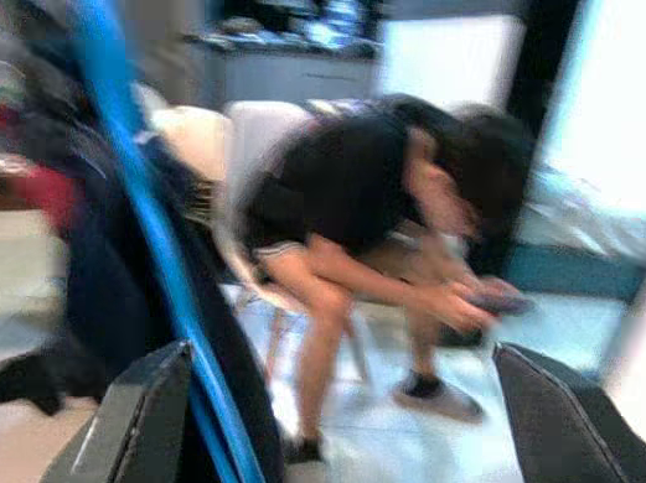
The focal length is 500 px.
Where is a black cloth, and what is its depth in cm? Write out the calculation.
Position in the image: (335, 186)
Opposite edges: (316, 127), (332, 241)
Apparent span = √((332 − 316)² + (241 − 127)²) = 115 px
Actual span ≈ 21.6 cm
Depth = focal length × actual span ÷ apparent span = 500 × 21.6 ÷ 115 = 93.9 cm
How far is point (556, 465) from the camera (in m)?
0.09
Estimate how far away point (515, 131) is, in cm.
84.4
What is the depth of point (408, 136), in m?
0.93
